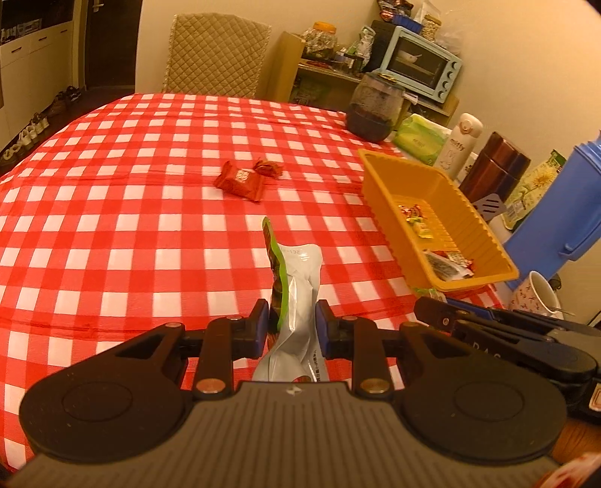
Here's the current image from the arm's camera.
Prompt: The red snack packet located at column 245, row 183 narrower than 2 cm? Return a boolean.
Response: false

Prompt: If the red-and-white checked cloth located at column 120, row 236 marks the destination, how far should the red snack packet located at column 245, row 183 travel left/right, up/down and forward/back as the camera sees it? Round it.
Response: left: 13 cm, down: 7 cm, back: 9 cm

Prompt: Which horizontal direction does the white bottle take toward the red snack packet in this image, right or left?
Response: left

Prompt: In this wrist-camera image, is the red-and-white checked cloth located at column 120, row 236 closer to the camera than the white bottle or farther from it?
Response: closer

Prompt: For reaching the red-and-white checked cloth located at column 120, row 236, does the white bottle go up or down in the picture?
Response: down

